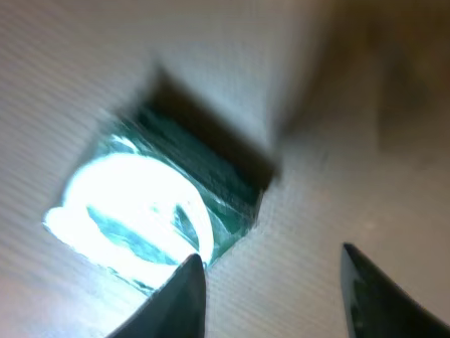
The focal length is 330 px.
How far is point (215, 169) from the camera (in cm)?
13.5
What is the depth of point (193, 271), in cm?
8.0
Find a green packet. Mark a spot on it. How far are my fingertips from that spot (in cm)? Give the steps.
Where the fingertips would meet: at (262, 276), depth ≈ 9.5 cm
Green packet: at (158, 204), depth ≈ 13.5 cm
Ahead = object depth - fingertip depth = 13.5 - 9.5 = 4.0 cm
Right of the fingertips ≈ -4.3 cm
Down from the fingertips ≈ -1.5 cm
Straight-line distance = √(ahead² + right² + down²) = √(4.0² + (-4.3)² + (-1.5)²) = 6.1 cm
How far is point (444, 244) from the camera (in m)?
0.14
